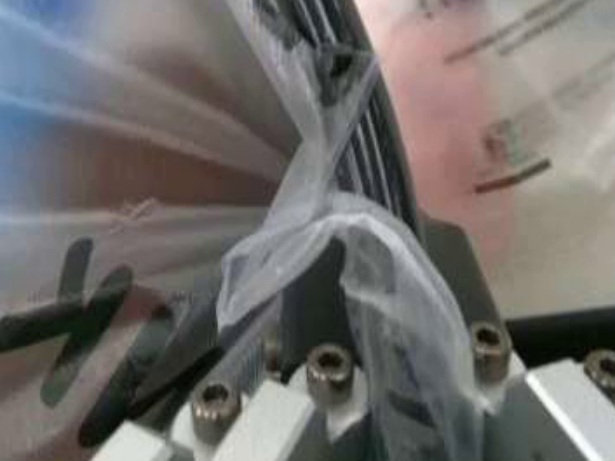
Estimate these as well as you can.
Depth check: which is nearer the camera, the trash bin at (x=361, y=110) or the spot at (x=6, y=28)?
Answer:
the trash bin at (x=361, y=110)
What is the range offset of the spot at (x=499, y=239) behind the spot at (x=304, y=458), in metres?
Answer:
0.230 metres
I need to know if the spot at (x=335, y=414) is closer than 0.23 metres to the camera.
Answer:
yes
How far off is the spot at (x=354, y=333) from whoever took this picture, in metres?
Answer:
0.102 metres
